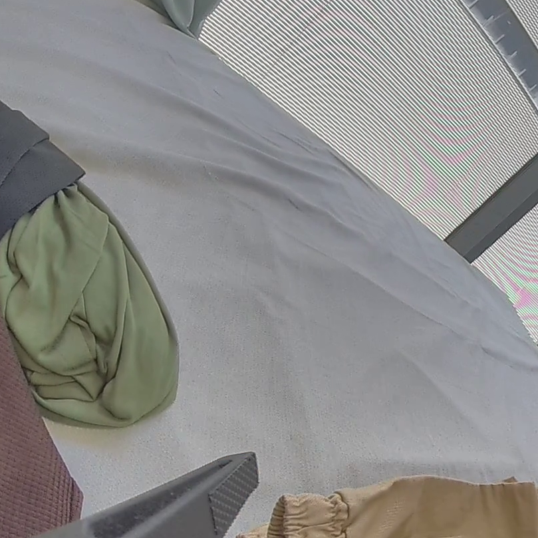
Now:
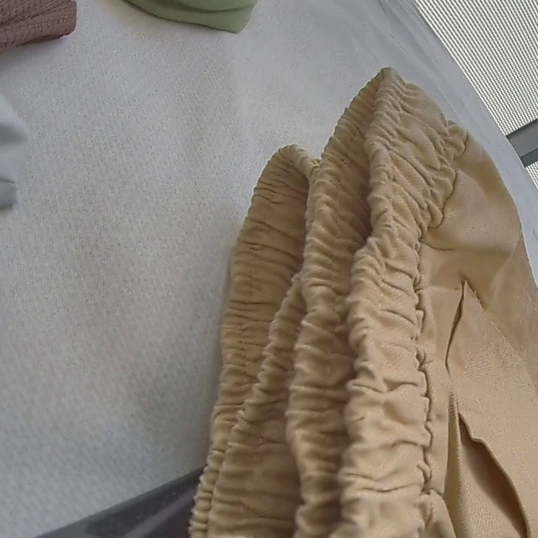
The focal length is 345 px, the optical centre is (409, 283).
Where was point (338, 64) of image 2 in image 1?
[259, 347]
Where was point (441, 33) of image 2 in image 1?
[373, 152]
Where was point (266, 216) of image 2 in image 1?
out of view
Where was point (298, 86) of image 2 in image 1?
[231, 414]
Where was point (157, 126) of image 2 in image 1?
hidden
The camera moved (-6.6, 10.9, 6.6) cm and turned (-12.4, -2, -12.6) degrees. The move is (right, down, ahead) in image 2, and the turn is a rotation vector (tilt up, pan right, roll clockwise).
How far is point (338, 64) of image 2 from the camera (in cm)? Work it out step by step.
In image 1: (259, 347)
Lens distortion: too large to triangulate
Estimated depth ~ 19.6 cm
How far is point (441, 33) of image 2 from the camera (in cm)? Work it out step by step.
In image 1: (373, 152)
Lens distortion: too large to triangulate
Estimated depth ~ 101.0 cm
